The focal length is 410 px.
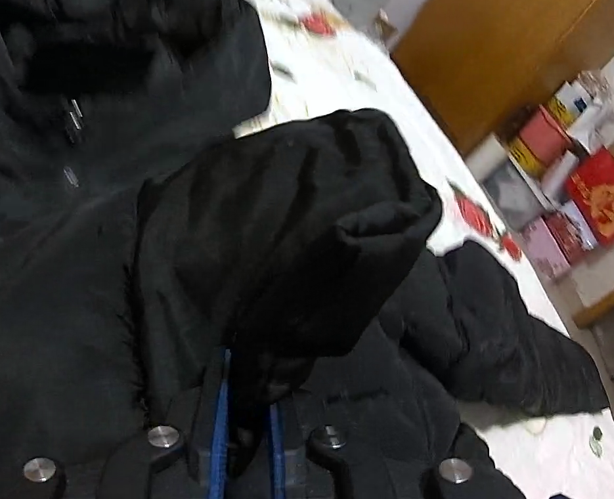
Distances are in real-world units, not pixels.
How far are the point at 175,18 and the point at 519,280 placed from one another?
0.517 m

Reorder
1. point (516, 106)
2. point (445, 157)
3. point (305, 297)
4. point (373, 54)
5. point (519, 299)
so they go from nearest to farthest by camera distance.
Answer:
point (305, 297)
point (519, 299)
point (445, 157)
point (373, 54)
point (516, 106)

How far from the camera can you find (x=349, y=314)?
0.093 metres

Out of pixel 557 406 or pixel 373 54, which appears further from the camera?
pixel 373 54

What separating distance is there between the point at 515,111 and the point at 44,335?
200.8cm

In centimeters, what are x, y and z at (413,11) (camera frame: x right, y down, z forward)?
(63.8, -130.8, 192.0)

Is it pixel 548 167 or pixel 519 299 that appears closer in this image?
pixel 519 299

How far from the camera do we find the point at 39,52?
0.176m

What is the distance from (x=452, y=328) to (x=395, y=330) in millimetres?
48

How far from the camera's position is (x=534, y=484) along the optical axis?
0.853 feet

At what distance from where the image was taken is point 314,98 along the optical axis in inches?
19.69

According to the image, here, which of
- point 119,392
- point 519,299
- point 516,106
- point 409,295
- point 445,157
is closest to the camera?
point 119,392

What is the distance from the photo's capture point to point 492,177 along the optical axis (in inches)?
73.49

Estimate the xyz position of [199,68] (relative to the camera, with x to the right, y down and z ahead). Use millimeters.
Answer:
(-67, -120, 241)

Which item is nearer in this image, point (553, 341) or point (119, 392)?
point (119, 392)

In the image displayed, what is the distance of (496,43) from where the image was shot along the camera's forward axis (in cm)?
159.8

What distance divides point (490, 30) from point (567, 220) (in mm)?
974

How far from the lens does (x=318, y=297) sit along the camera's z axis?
0.090 m

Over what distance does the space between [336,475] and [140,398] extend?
0.264 ft

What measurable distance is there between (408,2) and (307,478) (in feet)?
7.640

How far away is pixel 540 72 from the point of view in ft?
4.861

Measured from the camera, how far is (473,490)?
5.9 centimetres

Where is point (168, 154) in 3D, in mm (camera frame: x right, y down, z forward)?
(-78, -54, 216)
